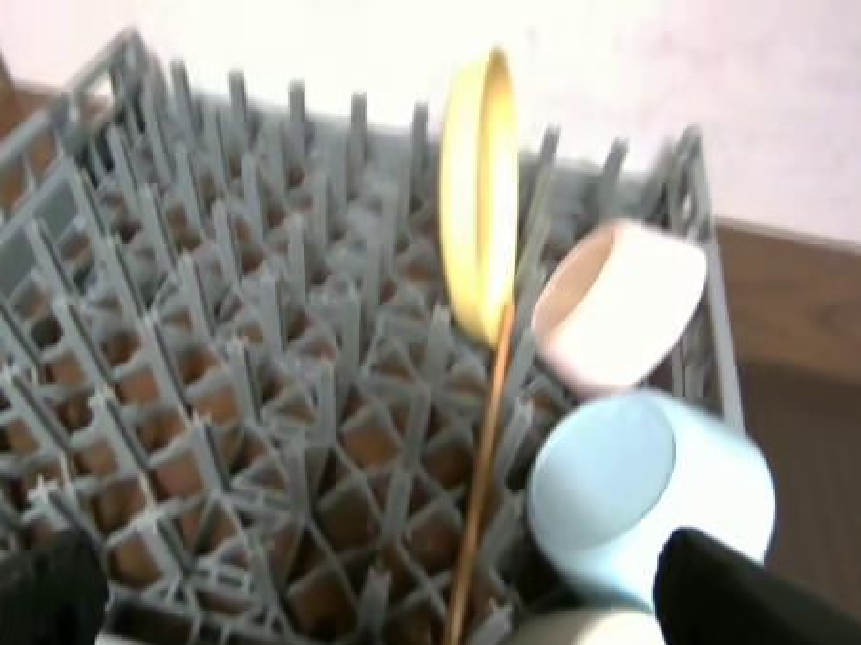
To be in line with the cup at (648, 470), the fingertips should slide 126 millimetres to the right.
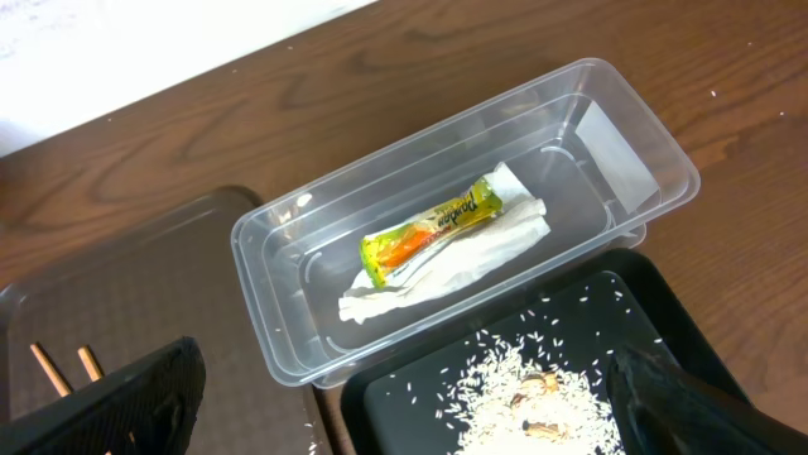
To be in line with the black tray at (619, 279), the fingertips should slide 188 millimetres to the right.
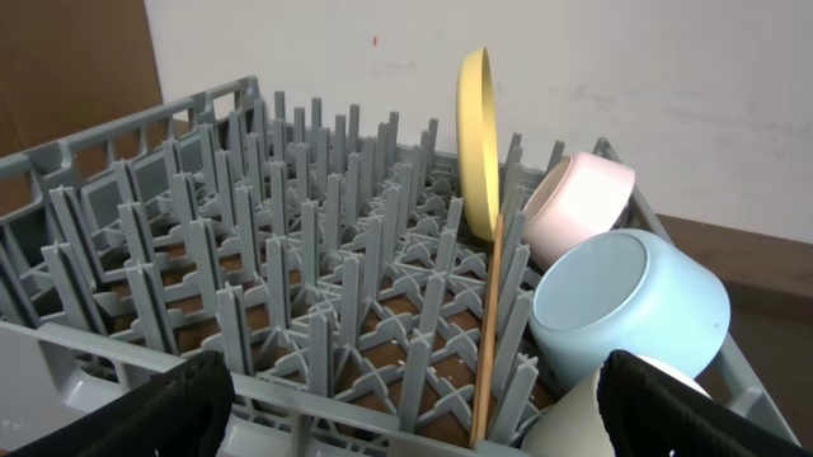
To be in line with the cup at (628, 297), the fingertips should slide 120 millimetres to the right.
